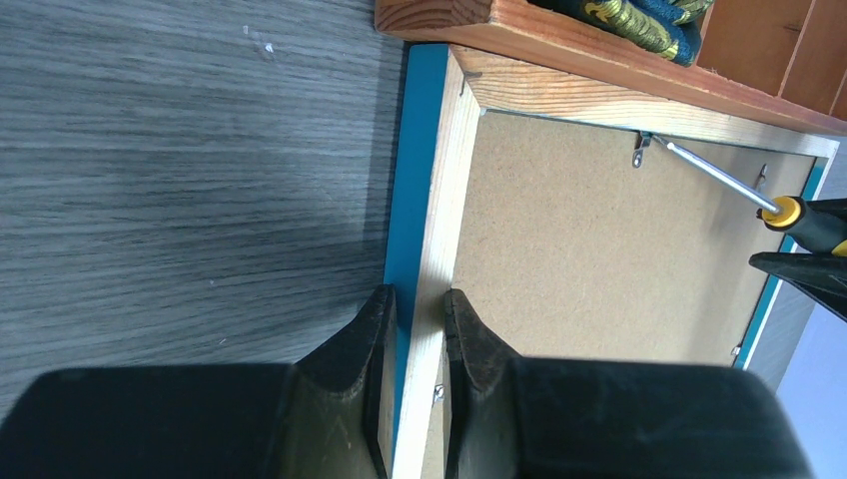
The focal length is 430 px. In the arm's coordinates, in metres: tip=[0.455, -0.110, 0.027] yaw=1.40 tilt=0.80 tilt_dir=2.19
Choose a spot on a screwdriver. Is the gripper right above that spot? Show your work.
Screwdriver: pixel (816, 229)
Going straight down, the gripper lands at: (415, 293)
Error right in the picture ≈ 0.249 m
Error up in the picture ≈ -0.009 m, ignoring height (the point only appears above the landing spot because of the viewpoint)
Picture right, in the arm's axes = (cos(yaw), sin(yaw)) = (cos(1.40), sin(1.40)) = (0.170, 0.985)
Picture up, in the arm's axes = (-sin(yaw), cos(yaw)) = (-0.985, 0.170)
Move = error right * picture right + error up * picture up = 0.249 * (0.170, 0.985) + (-0.009) * (-0.985, 0.170) = (0.051, 0.244) m
New position = tip + move = (0.455, -0.110) + (0.051, 0.244) = (0.506, 0.134) m
Length of the move = sqrt(0.051^2 + 0.244^2) = 0.249 m
Lined up (within 0.02 m)? 0.249 >= 0.02, so no
